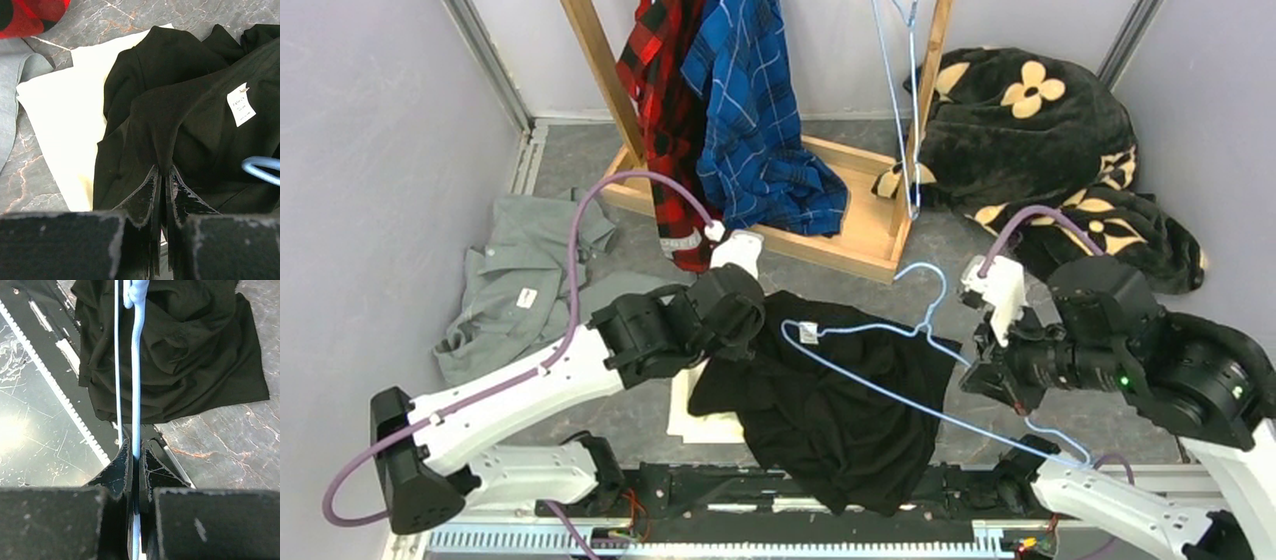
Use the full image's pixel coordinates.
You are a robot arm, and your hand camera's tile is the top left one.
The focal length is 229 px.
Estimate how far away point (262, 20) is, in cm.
31.7
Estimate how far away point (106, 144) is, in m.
0.257
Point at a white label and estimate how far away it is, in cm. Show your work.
Location: (241, 104)
Edges: (236, 88), (248, 119)
Size in pixels = √((248 − 236)² + (119 − 88)²) = 33 px
Actual size ≈ 3.4 cm
Distance from the camera = focal length × actual size ÷ size in pixels = 229 × 3.4 ÷ 33 = 23.6 cm
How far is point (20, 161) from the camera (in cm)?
30.0
